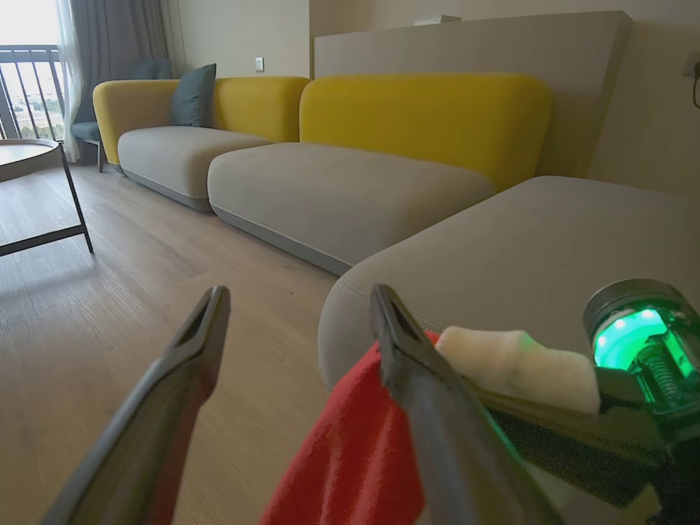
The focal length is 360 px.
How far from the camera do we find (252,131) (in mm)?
2038

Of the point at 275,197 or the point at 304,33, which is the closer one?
the point at 275,197

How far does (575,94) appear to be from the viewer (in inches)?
51.78

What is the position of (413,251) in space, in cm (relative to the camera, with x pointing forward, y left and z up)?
(64.9, -11.0, 2.1)

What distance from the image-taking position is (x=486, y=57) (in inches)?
57.17

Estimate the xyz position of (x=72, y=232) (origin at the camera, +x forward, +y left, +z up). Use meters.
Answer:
(1.329, 1.140, 0.123)

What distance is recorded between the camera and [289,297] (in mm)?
1158

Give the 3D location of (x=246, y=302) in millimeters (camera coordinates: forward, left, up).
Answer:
(1118, 334, -130)

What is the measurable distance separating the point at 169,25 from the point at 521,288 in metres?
3.587

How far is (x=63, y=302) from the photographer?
1.069 m

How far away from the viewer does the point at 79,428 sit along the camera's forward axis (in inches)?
27.44

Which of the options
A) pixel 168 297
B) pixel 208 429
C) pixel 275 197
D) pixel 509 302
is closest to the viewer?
pixel 509 302

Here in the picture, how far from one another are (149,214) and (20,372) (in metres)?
1.120

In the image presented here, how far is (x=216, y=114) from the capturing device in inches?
88.20

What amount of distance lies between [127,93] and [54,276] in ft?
5.177

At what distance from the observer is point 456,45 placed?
1.509m

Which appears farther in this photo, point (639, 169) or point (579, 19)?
point (639, 169)

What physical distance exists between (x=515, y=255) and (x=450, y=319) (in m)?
0.203

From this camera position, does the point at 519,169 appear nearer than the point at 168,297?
No

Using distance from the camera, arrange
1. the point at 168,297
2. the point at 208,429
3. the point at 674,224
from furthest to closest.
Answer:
the point at 168,297
the point at 674,224
the point at 208,429

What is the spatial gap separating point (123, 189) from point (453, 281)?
2321mm

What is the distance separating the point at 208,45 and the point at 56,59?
1275 millimetres

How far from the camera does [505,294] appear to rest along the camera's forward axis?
20.76 inches
